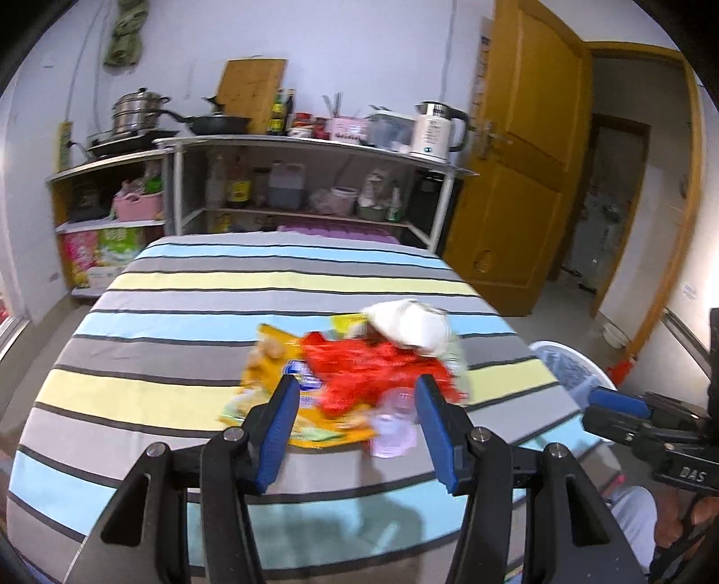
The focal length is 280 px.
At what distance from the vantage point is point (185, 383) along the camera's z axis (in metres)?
0.194

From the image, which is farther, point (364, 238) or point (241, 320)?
point (364, 238)

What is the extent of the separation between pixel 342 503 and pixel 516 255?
58.31 inches

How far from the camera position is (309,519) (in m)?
0.128

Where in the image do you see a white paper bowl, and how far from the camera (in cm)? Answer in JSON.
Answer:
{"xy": [414, 324], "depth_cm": 20.0}

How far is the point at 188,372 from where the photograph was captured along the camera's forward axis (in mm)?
205

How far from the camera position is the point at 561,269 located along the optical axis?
245.8 cm

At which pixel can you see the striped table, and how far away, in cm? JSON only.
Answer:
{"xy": [180, 315], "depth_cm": 26.5}

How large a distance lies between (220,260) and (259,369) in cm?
25.0

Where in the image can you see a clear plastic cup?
(393, 425)

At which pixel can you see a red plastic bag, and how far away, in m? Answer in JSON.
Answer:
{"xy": [369, 364], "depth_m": 0.202}

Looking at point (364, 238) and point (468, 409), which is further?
point (364, 238)

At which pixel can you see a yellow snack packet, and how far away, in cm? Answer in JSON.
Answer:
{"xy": [264, 368], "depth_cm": 21.2}

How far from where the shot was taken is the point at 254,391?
0.183 m

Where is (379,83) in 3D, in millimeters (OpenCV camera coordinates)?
(118, -1107, 1022)

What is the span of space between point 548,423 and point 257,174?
129.1cm

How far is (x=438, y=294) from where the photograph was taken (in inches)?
16.37

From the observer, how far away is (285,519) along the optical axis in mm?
125

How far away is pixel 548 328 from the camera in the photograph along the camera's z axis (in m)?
1.510

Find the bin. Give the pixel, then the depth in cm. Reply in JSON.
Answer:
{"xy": [571, 369], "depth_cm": 42.4}

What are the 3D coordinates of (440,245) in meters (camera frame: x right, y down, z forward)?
(0.398, -0.295, 1.235)

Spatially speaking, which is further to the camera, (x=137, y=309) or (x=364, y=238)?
(x=364, y=238)

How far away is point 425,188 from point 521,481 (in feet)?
4.560
